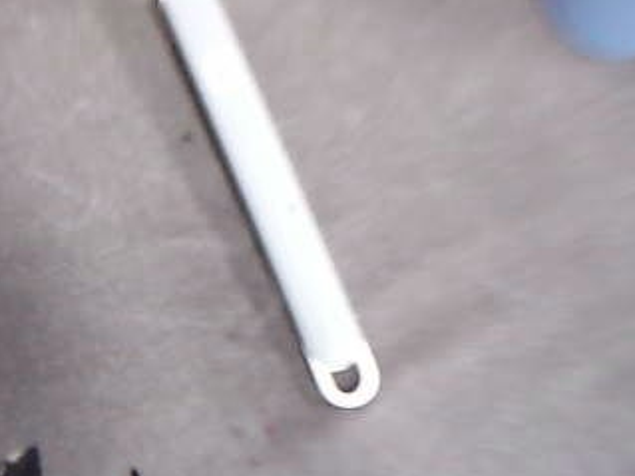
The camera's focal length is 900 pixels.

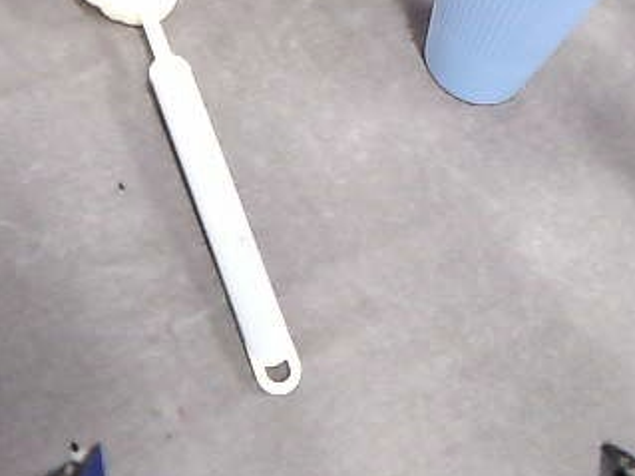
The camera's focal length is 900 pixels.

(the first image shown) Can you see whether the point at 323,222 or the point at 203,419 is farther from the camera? The point at 323,222
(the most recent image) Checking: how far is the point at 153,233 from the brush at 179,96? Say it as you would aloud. Six centimetres
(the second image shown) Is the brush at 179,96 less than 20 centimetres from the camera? Nope
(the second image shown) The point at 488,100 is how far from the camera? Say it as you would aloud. Forty-seven centimetres
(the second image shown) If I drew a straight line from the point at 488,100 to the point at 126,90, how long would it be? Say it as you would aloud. Eighteen centimetres
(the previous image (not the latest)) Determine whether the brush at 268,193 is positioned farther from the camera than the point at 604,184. Nope
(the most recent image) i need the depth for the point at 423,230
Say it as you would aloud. Forty-three centimetres
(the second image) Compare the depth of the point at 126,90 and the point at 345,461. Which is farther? The point at 126,90
